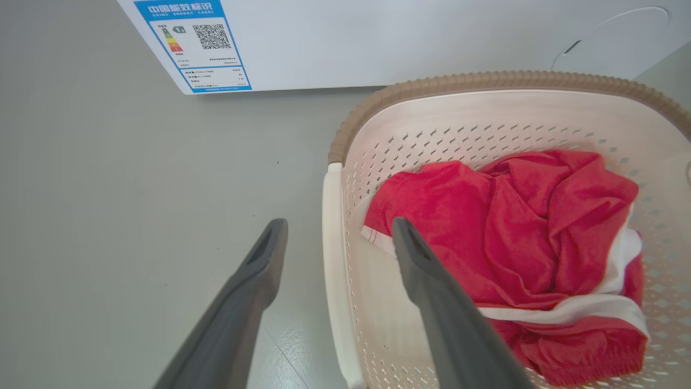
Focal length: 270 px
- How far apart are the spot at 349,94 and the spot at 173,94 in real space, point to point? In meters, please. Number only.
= 0.242
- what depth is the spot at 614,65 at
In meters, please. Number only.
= 0.258
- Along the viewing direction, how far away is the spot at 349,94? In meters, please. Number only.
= 0.334
